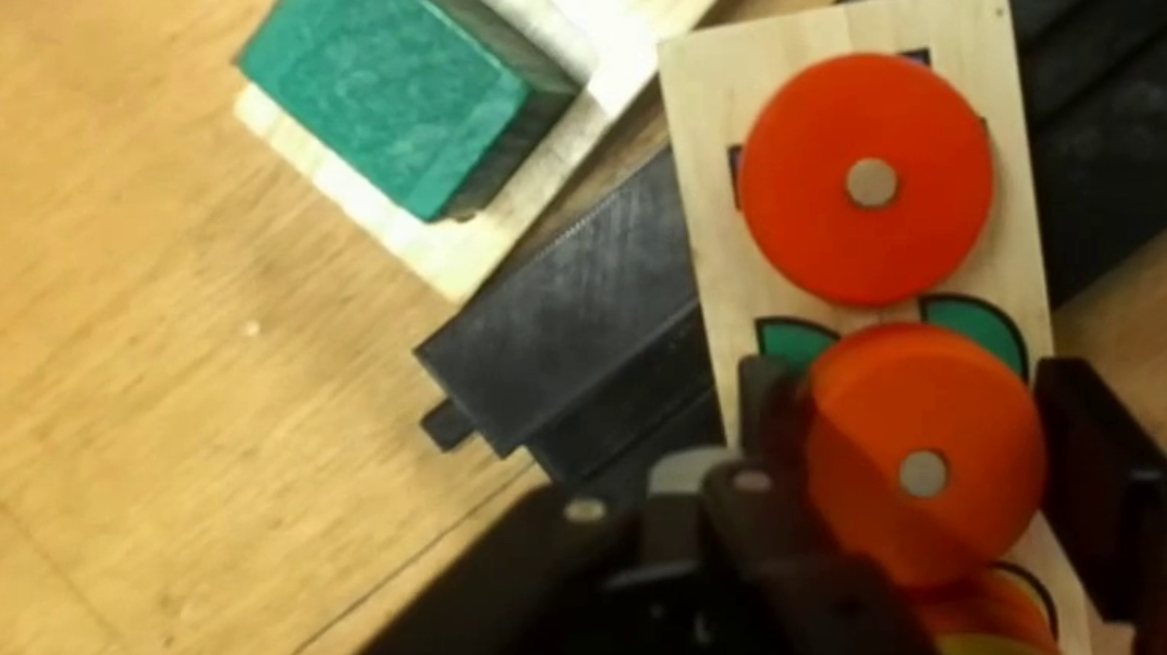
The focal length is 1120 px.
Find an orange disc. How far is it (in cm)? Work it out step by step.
Position in the image: (864, 166)
Edges: (778, 269), (957, 91)
Apparent size = √((957 - 778)² + (269 - 91)²) = 252 px
Physical size ≈ 3.6 cm
Distance = focal length × physical size / apparent size = 1120 × 3.6 / 252 = 16.0 cm
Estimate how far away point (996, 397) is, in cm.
15.6
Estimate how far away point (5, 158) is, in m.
0.217
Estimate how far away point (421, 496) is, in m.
0.218
